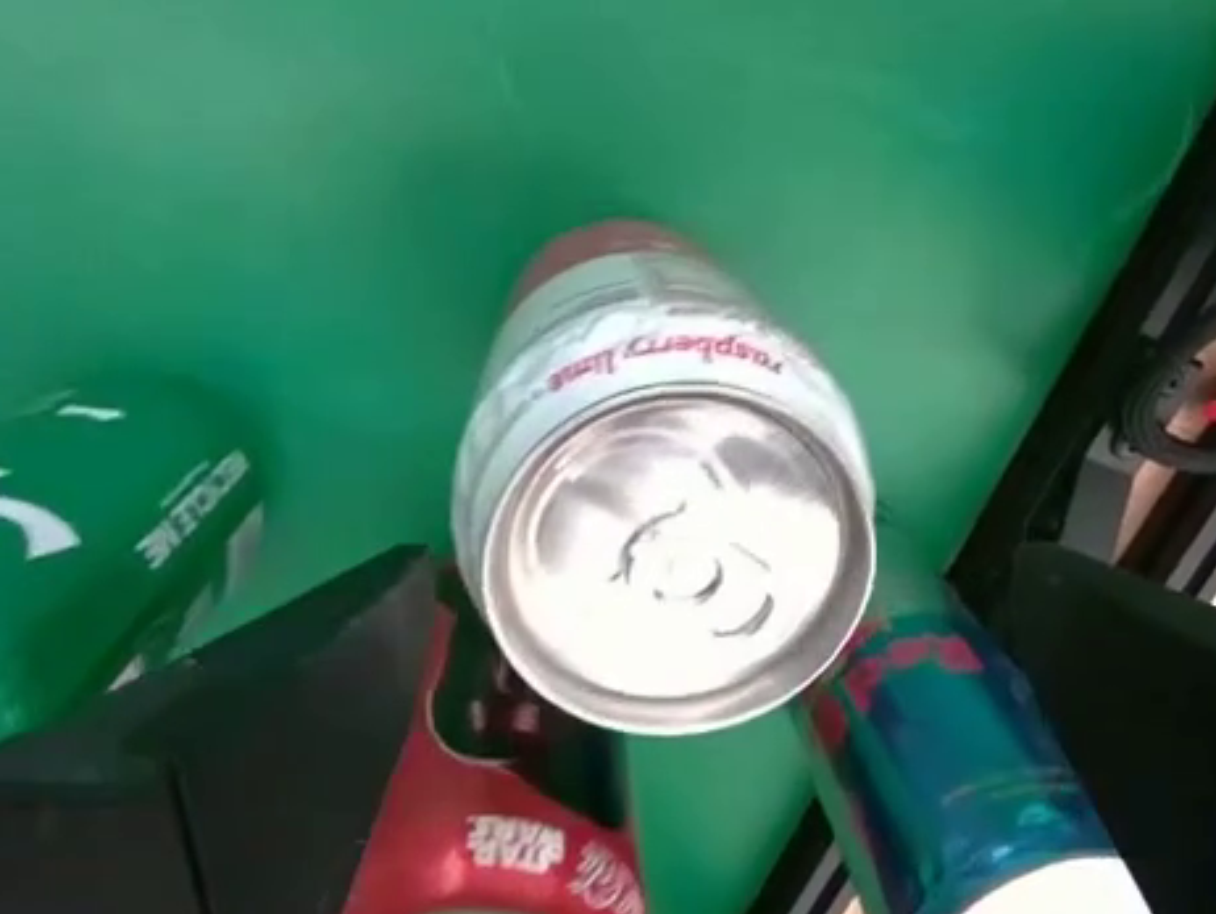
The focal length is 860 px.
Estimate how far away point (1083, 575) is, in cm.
9.3
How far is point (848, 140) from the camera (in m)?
0.216
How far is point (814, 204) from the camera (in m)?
0.221
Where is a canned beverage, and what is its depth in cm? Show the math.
Location: (661, 512)
Edge pixels: (505, 653), (794, 339)
Size in pixels = sqrt((794 - 505)**2 + (653 - 339)**2) = 427 px
Actual size ~ 5.9 cm
Depth = focal length * actual size / size in pixels = 860 * 5.9 / 427 = 11.9 cm
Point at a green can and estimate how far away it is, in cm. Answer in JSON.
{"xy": [30, 562], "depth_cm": 14.1}
